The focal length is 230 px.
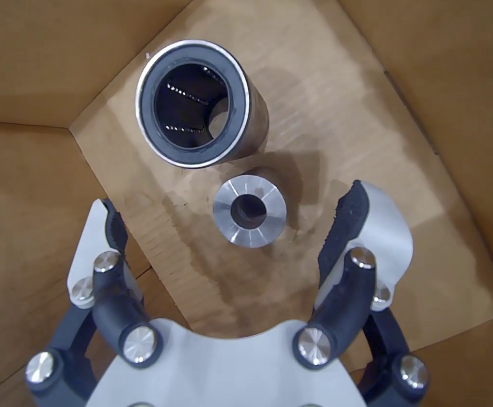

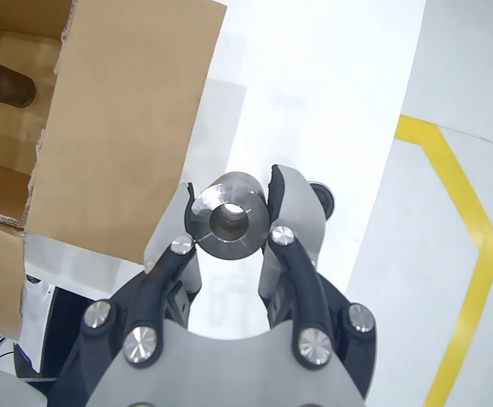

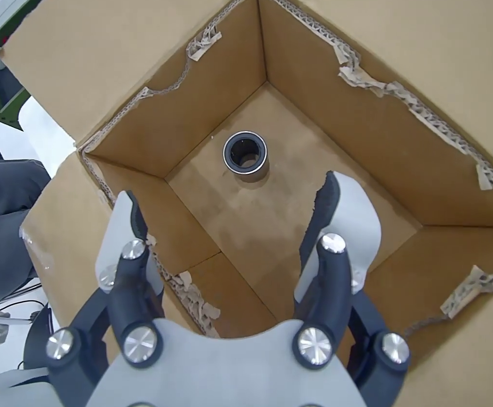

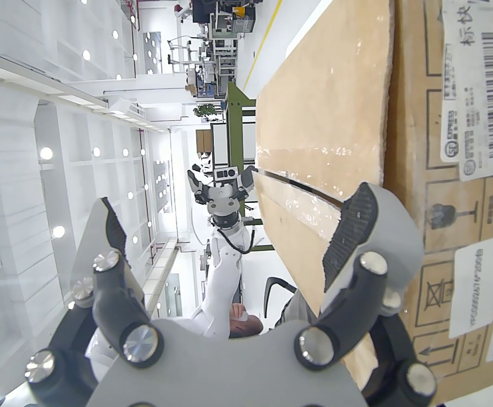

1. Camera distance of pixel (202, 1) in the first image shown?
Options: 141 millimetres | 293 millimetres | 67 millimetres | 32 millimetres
141 millimetres
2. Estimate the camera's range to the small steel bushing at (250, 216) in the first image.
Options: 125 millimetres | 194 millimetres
125 millimetres
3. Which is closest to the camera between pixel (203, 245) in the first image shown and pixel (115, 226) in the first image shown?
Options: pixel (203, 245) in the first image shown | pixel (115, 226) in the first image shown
pixel (115, 226) in the first image shown
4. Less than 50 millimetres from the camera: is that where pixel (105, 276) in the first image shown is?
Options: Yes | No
No
